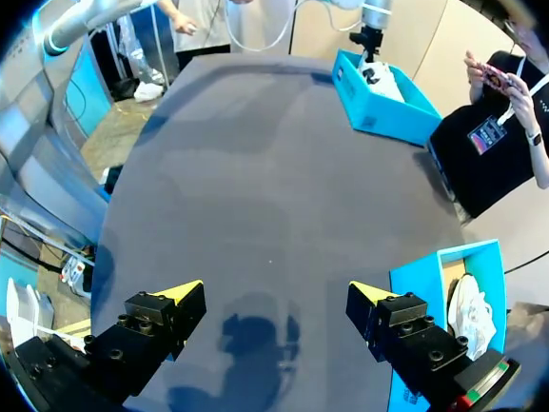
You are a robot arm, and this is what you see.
[request] Would pixel (148, 310) be more than 3 cm from the camera in this shot? True or false?
[reply] true
[request] Depth-wise, which is further back, pixel (165, 76) or pixel (357, 344)?
[reply] pixel (165, 76)
[request] Which of pixel (173, 127) or pixel (303, 188) is the shorter distance from the camera?
[reply] pixel (303, 188)
[request] What depth would a depth sensor at the camera report for pixel (207, 171)?
[reply] 42.6 cm
